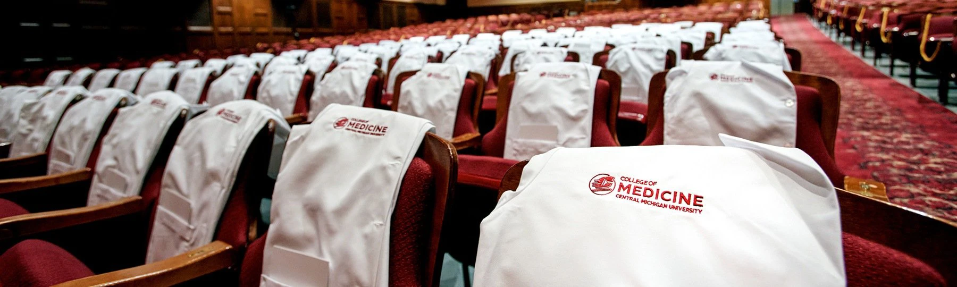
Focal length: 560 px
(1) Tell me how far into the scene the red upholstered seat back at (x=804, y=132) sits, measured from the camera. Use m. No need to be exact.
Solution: about 1.63 m
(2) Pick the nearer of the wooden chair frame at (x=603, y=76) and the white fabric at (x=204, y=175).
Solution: the white fabric
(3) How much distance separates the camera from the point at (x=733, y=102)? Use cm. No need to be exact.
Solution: about 169 cm
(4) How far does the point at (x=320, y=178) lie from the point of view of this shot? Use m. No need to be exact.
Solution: about 1.28 m
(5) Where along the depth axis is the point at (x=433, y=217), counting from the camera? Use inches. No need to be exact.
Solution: about 47 in
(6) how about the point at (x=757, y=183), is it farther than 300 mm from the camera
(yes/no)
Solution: yes
